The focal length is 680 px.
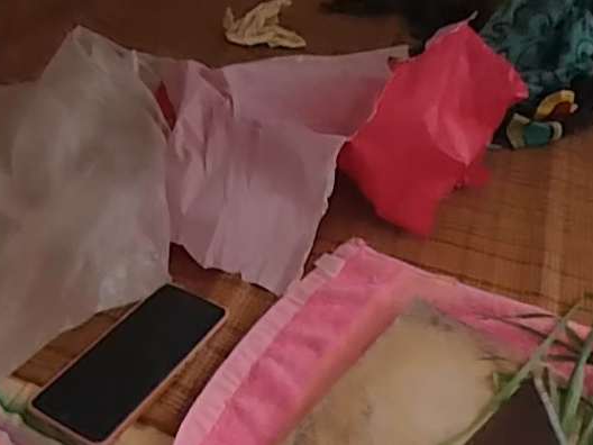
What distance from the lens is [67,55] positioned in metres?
0.626

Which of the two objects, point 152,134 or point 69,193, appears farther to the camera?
point 152,134

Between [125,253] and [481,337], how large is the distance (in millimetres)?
296

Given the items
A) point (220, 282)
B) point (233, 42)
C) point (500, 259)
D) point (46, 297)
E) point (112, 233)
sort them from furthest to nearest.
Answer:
point (233, 42) > point (500, 259) > point (220, 282) > point (112, 233) > point (46, 297)

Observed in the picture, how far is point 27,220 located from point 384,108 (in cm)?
33.9

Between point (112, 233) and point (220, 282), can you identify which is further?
point (220, 282)

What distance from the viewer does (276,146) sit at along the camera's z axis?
67.0 cm

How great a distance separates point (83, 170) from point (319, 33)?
592mm

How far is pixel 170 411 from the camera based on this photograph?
1.676 feet

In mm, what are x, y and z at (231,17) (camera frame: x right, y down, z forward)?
(-96, -304, 1006)

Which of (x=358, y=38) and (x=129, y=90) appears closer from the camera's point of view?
(x=129, y=90)

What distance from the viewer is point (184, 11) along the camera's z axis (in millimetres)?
1081

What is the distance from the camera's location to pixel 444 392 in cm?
51.3

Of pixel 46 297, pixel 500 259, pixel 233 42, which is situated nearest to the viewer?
pixel 46 297

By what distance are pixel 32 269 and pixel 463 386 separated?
1.111 ft

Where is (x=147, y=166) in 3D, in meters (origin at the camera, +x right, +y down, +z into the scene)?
(-0.134, -0.050, 0.611)

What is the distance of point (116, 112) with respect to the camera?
634 millimetres

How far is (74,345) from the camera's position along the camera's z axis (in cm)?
53.1

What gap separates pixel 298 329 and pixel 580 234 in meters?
0.333

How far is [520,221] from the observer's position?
72.4 cm

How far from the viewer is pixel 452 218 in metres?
0.719

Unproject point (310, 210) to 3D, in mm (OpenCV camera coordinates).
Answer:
(13, -11, 651)

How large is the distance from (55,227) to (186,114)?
0.185 meters
